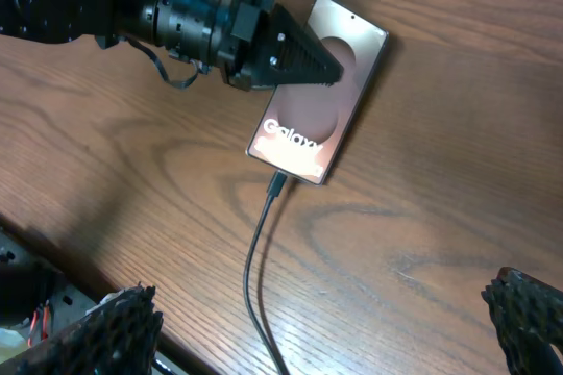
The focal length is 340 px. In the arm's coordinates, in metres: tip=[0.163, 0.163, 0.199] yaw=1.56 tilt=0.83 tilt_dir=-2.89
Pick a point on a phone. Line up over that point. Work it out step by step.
Phone: at (306, 123)
Where the gripper would land: (378, 312)
Gap right in the image ≈ -0.055 m
Gap up in the image ≈ 0.169 m
Image right, in the arm's axes = (cos(yaw), sin(yaw)) = (cos(1.56), sin(1.56)) = (0.011, 1.000)
Image up, in the arm's axes = (-sin(yaw), cos(yaw)) = (-1.000, 0.011)
Move = gap right × image right + gap up × image up = -0.055 × (0.011, 1.000) + 0.169 × (-1.000, 0.011) = (-0.170, -0.053) m
Target = tip + move = (0.163, 0.163) + (-0.170, -0.053) = (-0.007, 0.110) m
Length of the move = √((-0.170)² + (-0.053)²) = 0.178 m
Lined up before the move (within 0.02 m)? 0.178 ≥ 0.02, so no
